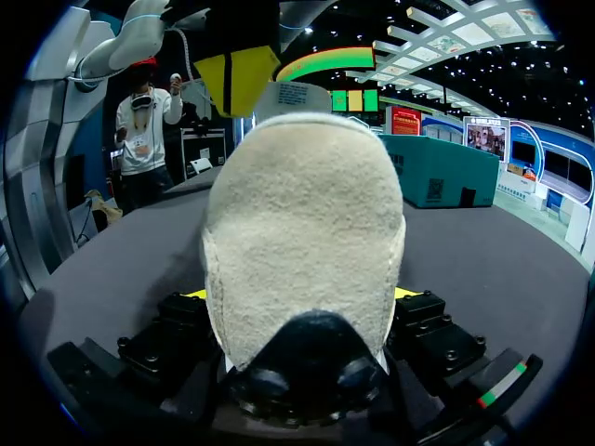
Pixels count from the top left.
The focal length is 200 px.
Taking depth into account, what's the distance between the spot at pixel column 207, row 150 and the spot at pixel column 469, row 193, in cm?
246.5
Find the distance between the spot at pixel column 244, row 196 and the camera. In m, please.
0.059
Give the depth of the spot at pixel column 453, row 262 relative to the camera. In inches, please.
6.8
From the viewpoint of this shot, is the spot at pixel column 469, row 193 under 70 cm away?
yes
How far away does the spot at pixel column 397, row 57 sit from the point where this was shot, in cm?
421.3
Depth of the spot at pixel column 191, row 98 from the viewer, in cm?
377.9
